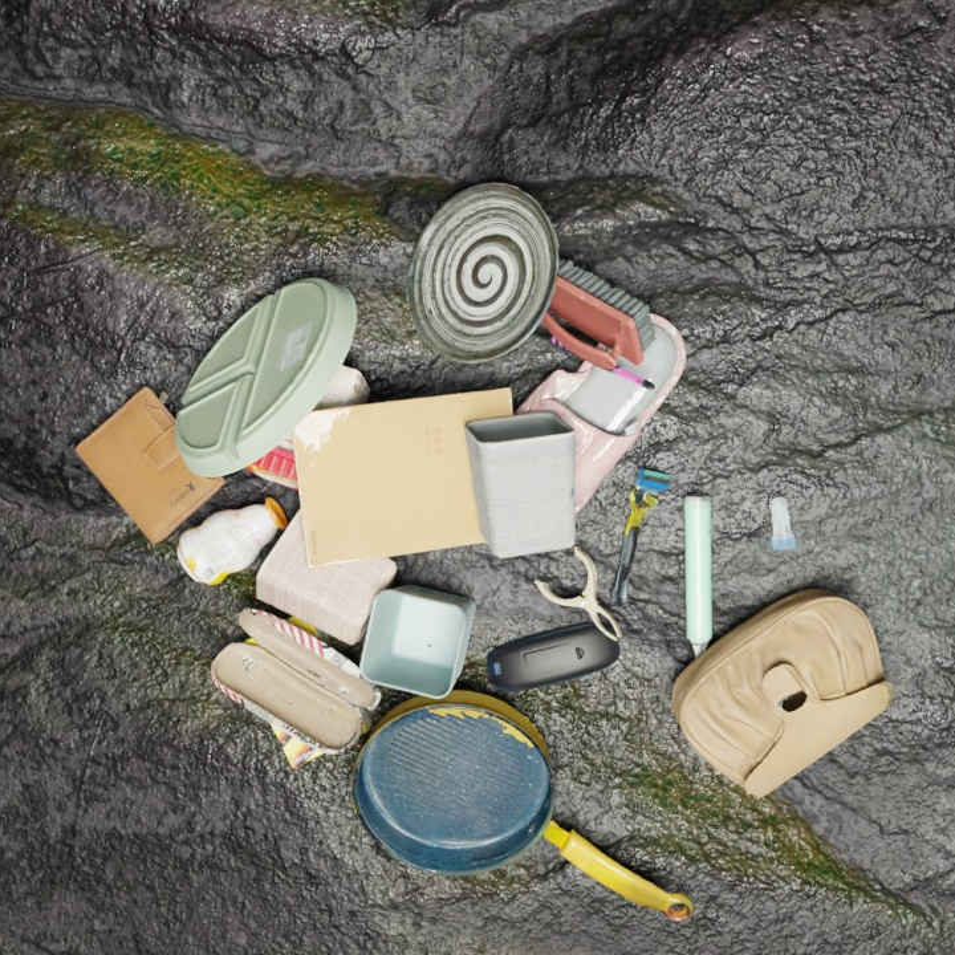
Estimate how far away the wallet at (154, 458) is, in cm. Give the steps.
Endpoints: (110, 416), (192, 514)
Physical span ≈ 13.2 cm
Span in pixels = sqrt((192 - 110)^2 + (514 - 416)^2) = 128 px
Focal length ≈ 1220 px
Depth = focal length * physical span / span in pixels = 1220 * 13.2 / 128 = 125.8 cm
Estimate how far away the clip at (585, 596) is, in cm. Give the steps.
Endpoints: (575, 546), (618, 642)
Physical span ≈ 10.4 cm
Span in pixels = sqrt((618 - 575)^2 + (642 - 546)^2) = 105 px
Depth = focal length * physical span / span in pixels = 1220 * 10.4 / 105 = 120.8 cm
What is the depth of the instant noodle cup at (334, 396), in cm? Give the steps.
Endpoints: (364, 376), (267, 481)
Physical span ≈ 14.1 cm
Span in pixels = sqrt((364 - 267)^2 + (481 - 376)^2) = 143 px
Depth = focal length * physical span / span in pixels = 1220 * 14.1 / 143 = 120.3 cm
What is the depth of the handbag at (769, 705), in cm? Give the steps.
Endpoints: (696, 750), (871, 623)
Physical span ≈ 20.5 cm
Span in pixels = sqrt((871 - 696)^2 + (750 - 623)^2) = 216 px
Depth = focal length * physical span / span in pixels = 1220 * 20.5 / 216 = 115.8 cm
